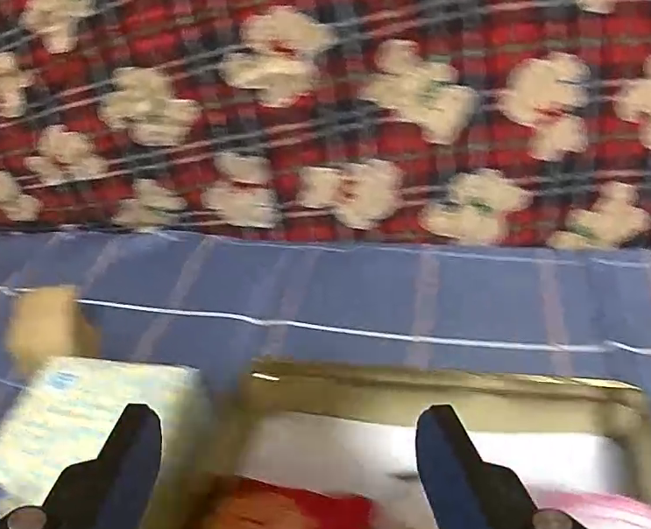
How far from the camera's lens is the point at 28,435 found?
0.716 feet

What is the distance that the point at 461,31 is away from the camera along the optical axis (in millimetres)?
326

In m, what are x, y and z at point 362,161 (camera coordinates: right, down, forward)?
(0.028, -0.077, 0.401)

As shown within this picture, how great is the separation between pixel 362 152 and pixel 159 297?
18.7 centimetres

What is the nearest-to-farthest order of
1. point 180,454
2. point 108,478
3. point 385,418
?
point 108,478
point 180,454
point 385,418

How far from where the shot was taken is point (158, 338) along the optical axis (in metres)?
0.357

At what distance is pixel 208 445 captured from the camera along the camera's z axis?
0.219m

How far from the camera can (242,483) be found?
0.222m

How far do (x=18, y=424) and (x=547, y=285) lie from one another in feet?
1.139

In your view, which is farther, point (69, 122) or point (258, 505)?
point (69, 122)

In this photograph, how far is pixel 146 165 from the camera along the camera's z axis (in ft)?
1.383

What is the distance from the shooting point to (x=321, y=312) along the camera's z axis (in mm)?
366

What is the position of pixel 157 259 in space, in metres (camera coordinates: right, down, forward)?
(-0.140, -0.004, 0.433)

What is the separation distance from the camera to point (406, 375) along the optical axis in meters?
0.251

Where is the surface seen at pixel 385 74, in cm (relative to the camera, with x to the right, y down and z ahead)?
(4.2, -13.0, 35.2)

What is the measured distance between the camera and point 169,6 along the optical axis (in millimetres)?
331

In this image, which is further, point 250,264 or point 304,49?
point 250,264

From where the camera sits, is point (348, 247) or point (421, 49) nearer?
point (421, 49)

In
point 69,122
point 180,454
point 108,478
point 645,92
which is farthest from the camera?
point 69,122

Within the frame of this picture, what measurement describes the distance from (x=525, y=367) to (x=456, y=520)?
23.7 centimetres

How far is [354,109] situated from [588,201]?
0.192m

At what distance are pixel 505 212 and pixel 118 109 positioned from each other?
12.29 inches

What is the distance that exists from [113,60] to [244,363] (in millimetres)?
243
